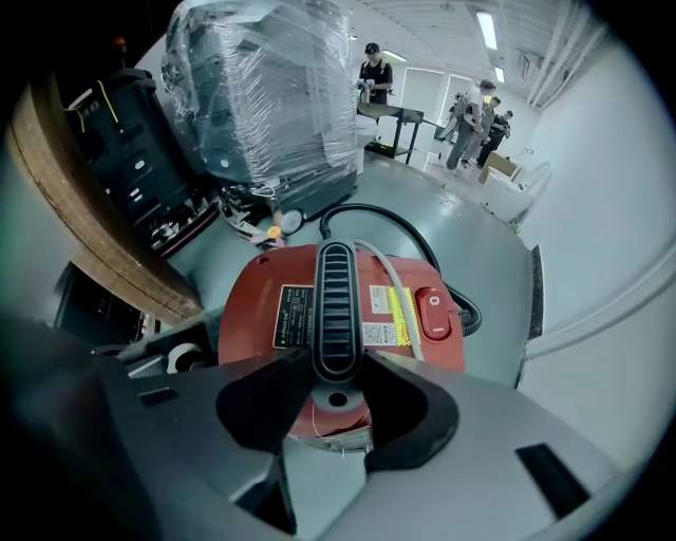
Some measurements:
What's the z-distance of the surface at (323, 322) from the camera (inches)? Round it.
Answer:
around 4 in
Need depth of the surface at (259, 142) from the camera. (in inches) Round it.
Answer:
around 16 in
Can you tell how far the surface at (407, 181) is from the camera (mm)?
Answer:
around 1161 mm
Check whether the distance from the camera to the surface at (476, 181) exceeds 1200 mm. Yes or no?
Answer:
yes
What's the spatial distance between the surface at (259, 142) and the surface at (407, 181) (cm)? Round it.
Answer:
around 116 cm
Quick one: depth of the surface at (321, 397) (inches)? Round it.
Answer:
around 4 in
